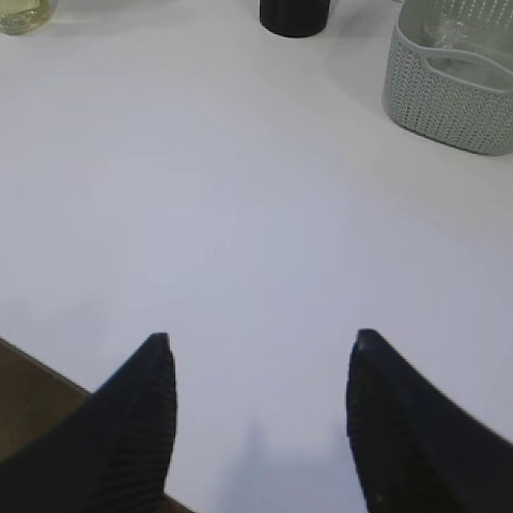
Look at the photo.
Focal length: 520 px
Q1. So is the basket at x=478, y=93 left of the fingers, or right of them?
[1] left
[2] right
A1. [2] right

Q2. Report the distance the basket lies ahead of the fingertips along the gripper's heading.
[1] 657 millimetres
[2] 1289 millimetres
[3] 335 millimetres
[4] 171 millimetres
A2. [3] 335 millimetres

